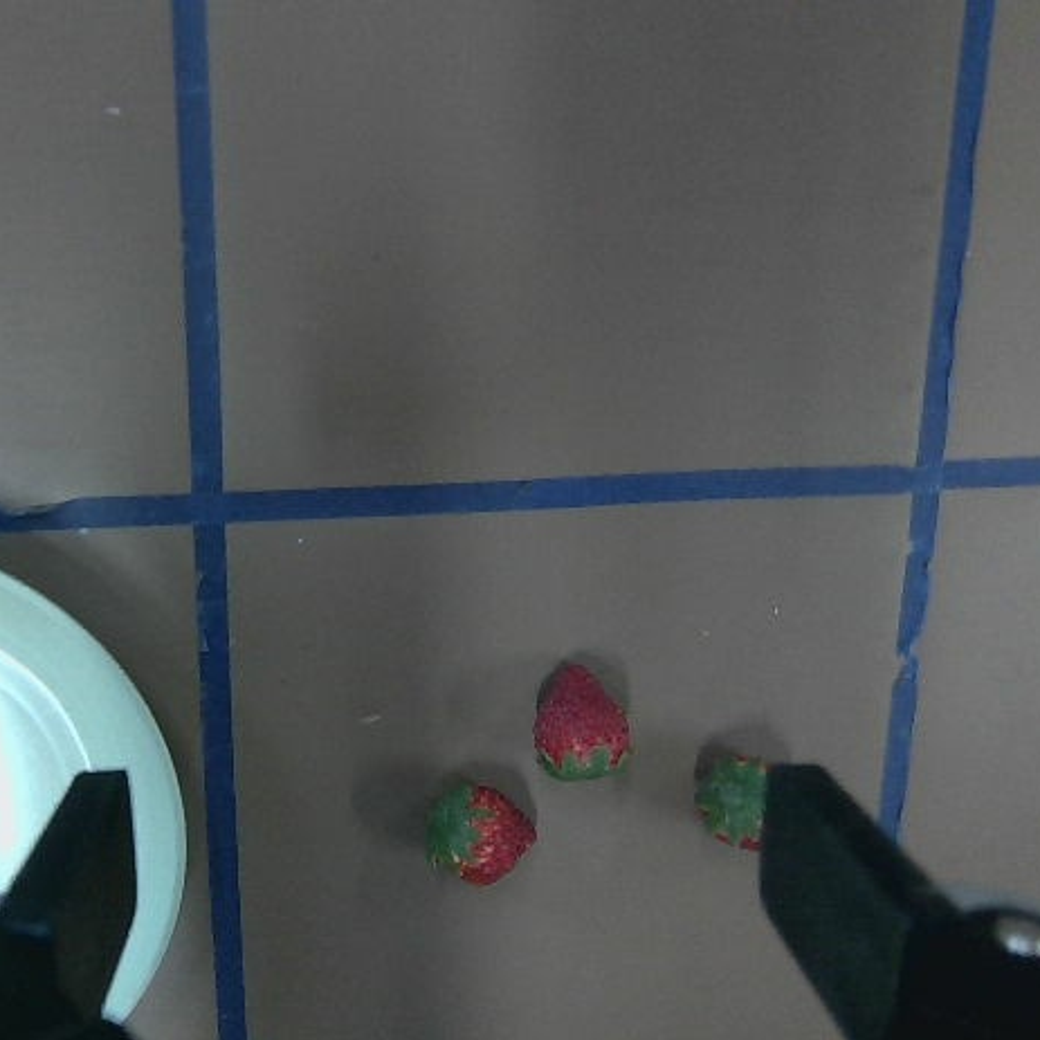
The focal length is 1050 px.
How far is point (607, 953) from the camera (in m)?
0.334
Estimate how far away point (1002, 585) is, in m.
0.326
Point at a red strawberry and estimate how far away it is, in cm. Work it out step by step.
Pixel: (479, 832)
Edges: (436, 803), (512, 866)
Size in the image = √((512 − 436)² + (866 − 803)²) = 99 px
True size ≈ 2.9 cm
Depth = focal length × true size / size in the image = 1050 × 2.9 / 99 = 30.8 cm
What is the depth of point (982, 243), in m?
0.301
